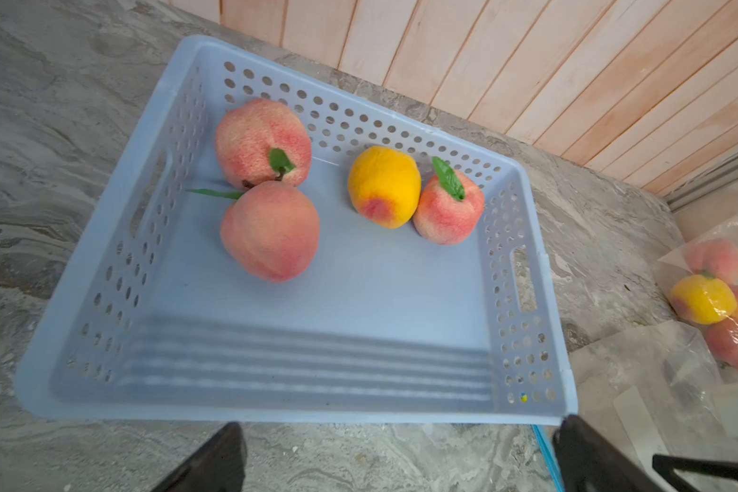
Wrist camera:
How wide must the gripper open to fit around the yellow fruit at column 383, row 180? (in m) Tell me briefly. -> I'd say 0.070m.
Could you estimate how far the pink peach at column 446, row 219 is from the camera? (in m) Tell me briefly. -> I'd estimate 0.316m.
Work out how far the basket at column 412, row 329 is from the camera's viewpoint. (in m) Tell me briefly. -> The basket at column 412, row 329 sits about 0.310m away.
